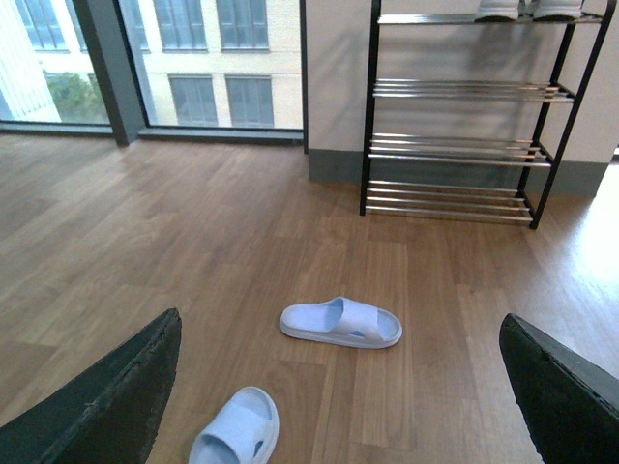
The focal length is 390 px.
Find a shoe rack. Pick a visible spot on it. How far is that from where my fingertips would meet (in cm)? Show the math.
Where the fingertips would meet: at (340, 323), depth ≈ 10.0 cm
Shoe rack: at (388, 195), depth ≈ 128.9 cm
Ahead = object depth − fingertip depth = 128.9 − 10.0 = 118.9 cm
Right of the fingertips ≈ 25.4 cm
Down from the fingertips ≈ -16.0 cm
Total distance = √(ahead² + right² + down²) = √(118.9² + 25.4² + (-16.0)²) = 122.6 cm
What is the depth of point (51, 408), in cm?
6.4
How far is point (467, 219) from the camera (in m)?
1.151
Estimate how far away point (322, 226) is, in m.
1.121
